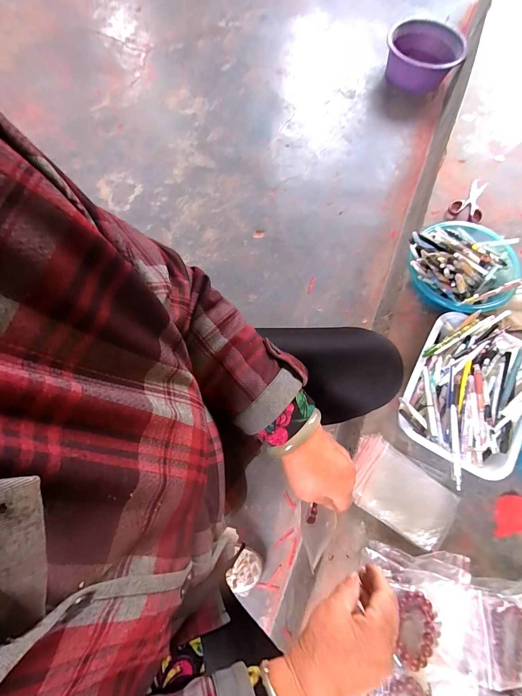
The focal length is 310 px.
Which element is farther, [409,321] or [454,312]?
[409,321]

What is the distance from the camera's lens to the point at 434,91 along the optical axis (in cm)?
119.9

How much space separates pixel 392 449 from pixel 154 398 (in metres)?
0.549

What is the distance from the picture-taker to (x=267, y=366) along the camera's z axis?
0.339m

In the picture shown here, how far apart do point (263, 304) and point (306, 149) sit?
605mm

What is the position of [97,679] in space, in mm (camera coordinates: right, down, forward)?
(-92, 185, 165)

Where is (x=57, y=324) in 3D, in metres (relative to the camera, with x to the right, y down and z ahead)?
(-0.105, -0.011, 0.156)

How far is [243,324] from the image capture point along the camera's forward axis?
0.346 meters

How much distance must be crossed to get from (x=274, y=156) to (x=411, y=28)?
0.675 meters

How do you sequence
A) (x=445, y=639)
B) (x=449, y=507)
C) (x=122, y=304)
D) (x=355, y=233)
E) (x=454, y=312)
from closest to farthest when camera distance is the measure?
(x=122, y=304) < (x=445, y=639) < (x=449, y=507) < (x=454, y=312) < (x=355, y=233)

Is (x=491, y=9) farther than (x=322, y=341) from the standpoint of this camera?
Yes

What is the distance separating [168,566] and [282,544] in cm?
62.6

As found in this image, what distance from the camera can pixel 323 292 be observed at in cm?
93.7

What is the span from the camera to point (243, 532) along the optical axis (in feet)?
2.369

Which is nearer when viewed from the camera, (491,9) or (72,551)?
(72,551)

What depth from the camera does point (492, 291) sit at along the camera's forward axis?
65.4 cm

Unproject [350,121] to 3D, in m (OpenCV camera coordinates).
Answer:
(0.316, -0.811, 1.151)

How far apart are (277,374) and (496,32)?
149.6 centimetres

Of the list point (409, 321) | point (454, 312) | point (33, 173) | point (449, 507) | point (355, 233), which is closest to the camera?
point (33, 173)

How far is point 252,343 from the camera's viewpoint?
1.120ft

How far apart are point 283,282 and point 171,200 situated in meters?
0.484

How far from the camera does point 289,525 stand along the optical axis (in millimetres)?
728

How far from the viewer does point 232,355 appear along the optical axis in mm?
323
